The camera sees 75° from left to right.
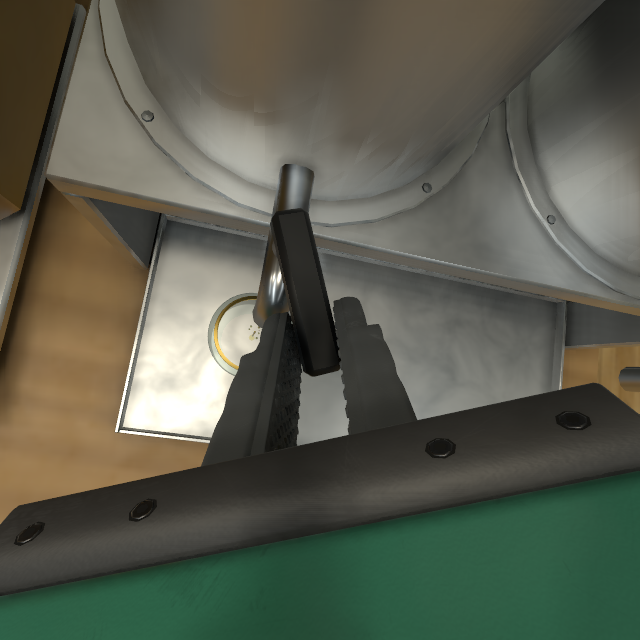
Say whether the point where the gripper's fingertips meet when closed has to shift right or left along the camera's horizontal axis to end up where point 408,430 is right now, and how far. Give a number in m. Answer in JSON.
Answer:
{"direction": "right", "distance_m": 0.017}

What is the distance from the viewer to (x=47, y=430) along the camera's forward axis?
39.2 cm

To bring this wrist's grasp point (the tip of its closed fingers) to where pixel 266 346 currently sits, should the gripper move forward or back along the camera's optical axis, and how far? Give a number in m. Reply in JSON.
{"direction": "back", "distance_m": 0.037}

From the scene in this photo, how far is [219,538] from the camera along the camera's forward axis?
60 mm

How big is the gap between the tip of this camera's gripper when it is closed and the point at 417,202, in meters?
0.125

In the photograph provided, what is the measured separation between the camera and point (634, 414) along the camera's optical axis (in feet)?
0.205

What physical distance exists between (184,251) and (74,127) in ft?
0.687

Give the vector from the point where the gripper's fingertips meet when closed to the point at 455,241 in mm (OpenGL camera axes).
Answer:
(88, 55, -82)

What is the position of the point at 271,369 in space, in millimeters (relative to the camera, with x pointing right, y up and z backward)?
(-15, -16, -133)

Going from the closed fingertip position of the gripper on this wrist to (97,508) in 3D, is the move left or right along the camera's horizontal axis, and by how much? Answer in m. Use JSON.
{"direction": "left", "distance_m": 0.038}

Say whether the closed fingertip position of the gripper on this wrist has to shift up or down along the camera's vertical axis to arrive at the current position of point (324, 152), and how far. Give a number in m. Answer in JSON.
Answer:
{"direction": "up", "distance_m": 0.081}

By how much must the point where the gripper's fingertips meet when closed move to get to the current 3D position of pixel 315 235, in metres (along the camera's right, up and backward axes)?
(-0.001, 0.055, -0.063)

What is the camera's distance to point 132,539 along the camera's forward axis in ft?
0.211

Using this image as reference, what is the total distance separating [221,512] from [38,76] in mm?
443

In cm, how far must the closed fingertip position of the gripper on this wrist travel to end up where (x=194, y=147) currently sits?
13.2

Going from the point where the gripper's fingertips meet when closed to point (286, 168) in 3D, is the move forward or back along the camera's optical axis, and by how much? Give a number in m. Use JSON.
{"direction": "forward", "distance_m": 0.020}

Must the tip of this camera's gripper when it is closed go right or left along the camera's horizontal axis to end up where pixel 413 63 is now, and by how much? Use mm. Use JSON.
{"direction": "right", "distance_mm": 31}

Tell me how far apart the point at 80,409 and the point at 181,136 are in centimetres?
29.4

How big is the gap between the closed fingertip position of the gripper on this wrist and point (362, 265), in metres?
0.298

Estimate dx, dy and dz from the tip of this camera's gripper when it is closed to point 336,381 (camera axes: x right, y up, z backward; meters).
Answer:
(0.019, -0.062, -0.265)
